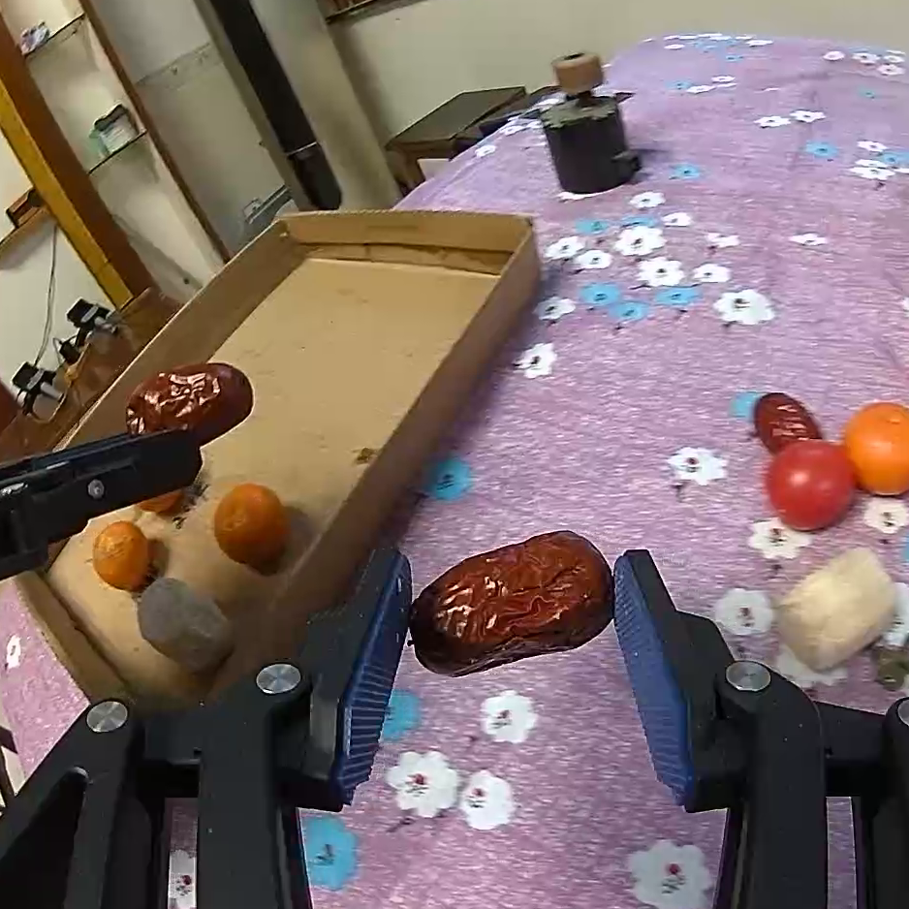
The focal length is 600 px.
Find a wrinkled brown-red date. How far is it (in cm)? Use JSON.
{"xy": [511, 602], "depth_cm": 11.2}
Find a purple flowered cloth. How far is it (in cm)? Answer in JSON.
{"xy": [532, 751], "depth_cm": 16.1}
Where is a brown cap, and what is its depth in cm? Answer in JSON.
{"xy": [576, 73], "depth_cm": 34.3}
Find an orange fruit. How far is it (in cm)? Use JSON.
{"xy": [888, 440], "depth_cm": 17.1}
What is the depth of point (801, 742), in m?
0.06
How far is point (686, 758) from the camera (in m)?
0.06
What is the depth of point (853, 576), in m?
0.14
